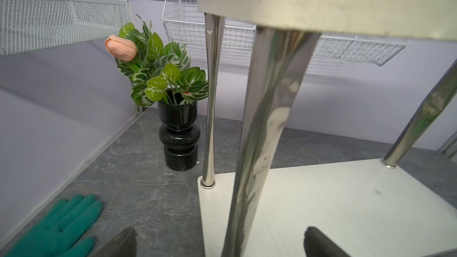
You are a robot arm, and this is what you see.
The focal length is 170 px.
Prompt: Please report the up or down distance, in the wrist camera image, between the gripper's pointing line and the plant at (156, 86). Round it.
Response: Target offset 4 centimeters up.

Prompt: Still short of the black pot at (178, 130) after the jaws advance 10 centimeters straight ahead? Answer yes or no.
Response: Yes.

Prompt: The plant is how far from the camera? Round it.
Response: The depth is 25 centimeters.

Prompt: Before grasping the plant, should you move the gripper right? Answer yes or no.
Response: No.

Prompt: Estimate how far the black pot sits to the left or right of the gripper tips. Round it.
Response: 9 centimeters left, more or less.

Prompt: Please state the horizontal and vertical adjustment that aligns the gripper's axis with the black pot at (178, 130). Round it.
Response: It's 9 centimeters left and 7 centimeters down in the gripper's frame.

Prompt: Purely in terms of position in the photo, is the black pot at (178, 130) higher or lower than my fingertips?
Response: In the photo, the black pot at (178, 130) appears higher than the fingertips.

